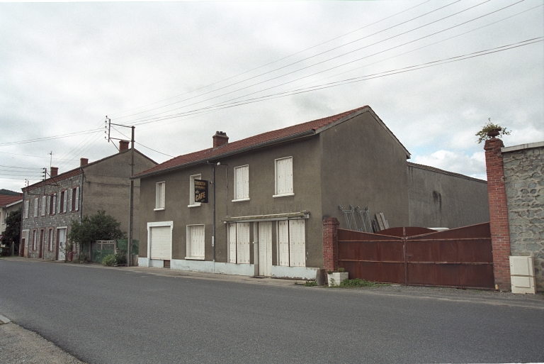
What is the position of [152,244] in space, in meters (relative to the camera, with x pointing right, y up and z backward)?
(-7.01, -3.66, -25.62)

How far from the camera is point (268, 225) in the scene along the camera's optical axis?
18344 millimetres

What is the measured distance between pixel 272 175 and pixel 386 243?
5.75m

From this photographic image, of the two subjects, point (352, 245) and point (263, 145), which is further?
point (263, 145)

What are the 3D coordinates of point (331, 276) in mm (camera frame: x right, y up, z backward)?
(2037, -3207, -14844)

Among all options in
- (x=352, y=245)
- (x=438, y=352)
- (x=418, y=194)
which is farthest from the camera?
(x=418, y=194)

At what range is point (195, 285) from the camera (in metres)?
14.6

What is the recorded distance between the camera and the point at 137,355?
5.84 metres

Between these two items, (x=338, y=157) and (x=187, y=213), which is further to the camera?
(x=187, y=213)

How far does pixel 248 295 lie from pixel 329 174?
6626 millimetres

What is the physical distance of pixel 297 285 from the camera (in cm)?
1525

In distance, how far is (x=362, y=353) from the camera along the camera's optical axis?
566 centimetres

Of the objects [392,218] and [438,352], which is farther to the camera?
[392,218]

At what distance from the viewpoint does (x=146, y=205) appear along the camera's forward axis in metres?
26.4

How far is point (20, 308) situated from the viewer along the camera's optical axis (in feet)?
32.7

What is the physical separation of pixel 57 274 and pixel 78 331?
13586 mm

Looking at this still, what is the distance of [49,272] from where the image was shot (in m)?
20.3

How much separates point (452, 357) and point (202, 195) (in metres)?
16.6

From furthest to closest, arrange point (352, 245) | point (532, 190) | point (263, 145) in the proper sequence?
point (263, 145)
point (352, 245)
point (532, 190)

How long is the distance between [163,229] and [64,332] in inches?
693

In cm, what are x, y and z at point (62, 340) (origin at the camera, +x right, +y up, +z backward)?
(-331, -250, -689)

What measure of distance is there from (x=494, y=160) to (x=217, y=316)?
28.6 ft

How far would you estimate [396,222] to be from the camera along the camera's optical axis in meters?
20.1
